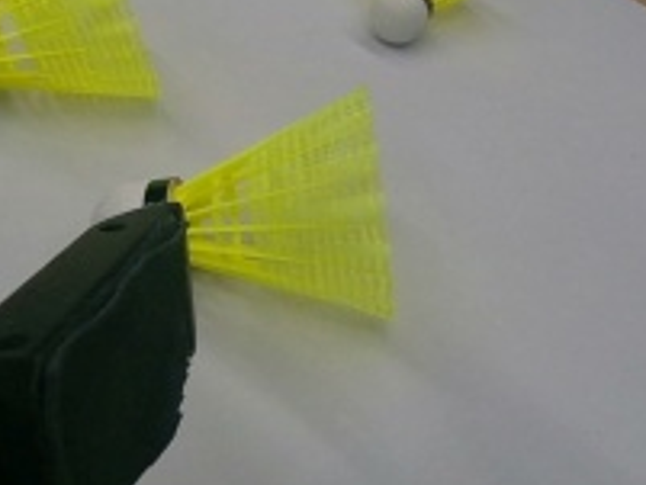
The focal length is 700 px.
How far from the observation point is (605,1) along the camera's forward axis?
1.349 feet

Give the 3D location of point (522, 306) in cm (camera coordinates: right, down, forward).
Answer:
(6.3, 2.0, 21.8)

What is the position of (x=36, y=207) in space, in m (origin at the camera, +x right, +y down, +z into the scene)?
(-0.083, -0.011, 0.216)

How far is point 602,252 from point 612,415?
69 millimetres

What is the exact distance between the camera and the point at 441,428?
183mm

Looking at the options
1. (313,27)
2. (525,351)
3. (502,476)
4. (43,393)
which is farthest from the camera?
(313,27)

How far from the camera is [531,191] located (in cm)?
26.1

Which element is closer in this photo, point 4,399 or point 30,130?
point 4,399

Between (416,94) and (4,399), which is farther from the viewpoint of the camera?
(416,94)

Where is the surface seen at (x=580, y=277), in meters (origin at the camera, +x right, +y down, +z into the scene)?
(0.088, 0.012, 0.231)

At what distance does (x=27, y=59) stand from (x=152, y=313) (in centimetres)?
18.5

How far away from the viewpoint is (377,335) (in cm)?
20.1

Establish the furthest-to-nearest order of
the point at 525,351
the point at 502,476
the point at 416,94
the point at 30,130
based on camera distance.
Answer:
1. the point at 416,94
2. the point at 30,130
3. the point at 525,351
4. the point at 502,476

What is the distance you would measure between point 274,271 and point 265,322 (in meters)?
0.02

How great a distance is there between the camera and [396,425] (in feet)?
0.60

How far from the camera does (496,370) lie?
0.651 ft

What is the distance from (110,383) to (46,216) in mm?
150

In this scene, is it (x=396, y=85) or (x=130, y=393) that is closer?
(x=130, y=393)

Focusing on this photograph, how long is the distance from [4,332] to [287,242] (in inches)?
4.51

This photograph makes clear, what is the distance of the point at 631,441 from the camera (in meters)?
0.19

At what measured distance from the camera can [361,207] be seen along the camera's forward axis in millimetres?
171

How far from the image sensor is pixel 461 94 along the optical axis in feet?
0.99

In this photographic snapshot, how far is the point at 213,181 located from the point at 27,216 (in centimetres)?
6.1
